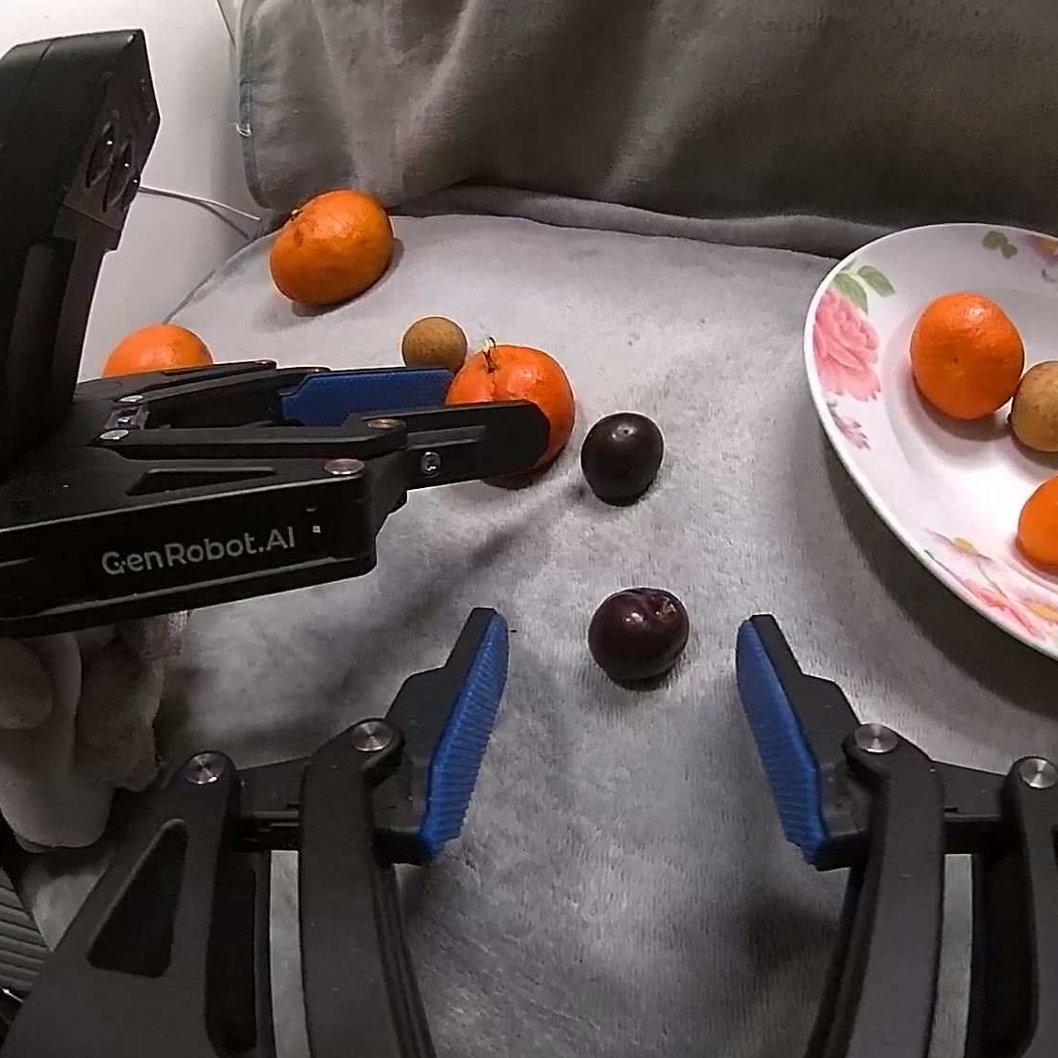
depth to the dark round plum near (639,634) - 4.8in
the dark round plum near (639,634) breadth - 0.8in
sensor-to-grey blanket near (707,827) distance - 4.2in
